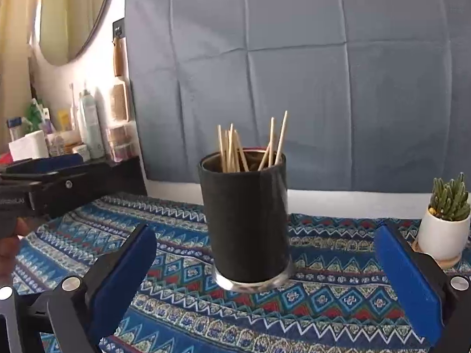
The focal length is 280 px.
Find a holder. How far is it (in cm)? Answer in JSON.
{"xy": [247, 217], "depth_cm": 29.6}
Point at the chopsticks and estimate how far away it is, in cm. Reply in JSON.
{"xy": [241, 151], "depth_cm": 37.0}
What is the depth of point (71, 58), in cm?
76.8
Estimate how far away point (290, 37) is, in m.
0.516
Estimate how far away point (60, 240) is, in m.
0.425
